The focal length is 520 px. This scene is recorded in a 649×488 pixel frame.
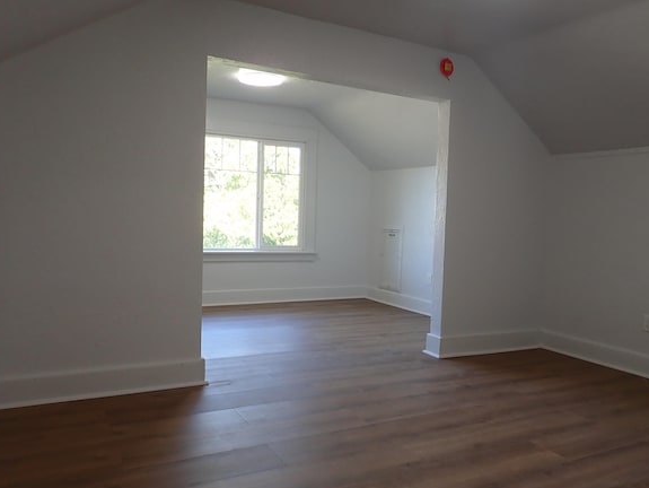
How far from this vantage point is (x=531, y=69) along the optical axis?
3.81 meters

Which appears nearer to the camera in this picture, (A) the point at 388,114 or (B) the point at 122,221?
(B) the point at 122,221

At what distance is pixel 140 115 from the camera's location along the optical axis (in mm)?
2993

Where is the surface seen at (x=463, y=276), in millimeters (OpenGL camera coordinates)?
(1097, -255, -4103)

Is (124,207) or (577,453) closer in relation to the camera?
(577,453)

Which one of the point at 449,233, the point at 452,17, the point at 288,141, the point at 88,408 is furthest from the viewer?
the point at 288,141

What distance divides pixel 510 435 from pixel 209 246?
14.3 feet

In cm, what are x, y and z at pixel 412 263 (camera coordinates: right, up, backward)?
(105, -24, -621)

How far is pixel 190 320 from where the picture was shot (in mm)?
3171

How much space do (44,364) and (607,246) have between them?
3.97 metres

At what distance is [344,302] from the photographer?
667 cm

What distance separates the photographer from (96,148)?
2892mm

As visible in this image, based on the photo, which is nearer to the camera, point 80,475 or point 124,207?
point 80,475

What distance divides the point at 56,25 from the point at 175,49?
2.20ft

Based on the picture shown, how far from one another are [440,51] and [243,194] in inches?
126

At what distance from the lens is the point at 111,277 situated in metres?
2.95

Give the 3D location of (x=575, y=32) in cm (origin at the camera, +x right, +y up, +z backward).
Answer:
(157, 133, -328)

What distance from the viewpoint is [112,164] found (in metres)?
2.94

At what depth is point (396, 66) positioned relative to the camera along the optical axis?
3769 millimetres

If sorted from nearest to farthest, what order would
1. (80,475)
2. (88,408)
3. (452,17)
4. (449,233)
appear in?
(80,475) → (88,408) → (452,17) → (449,233)

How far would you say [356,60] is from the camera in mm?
3602

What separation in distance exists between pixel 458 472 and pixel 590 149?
301cm

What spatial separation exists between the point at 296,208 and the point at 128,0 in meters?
4.06
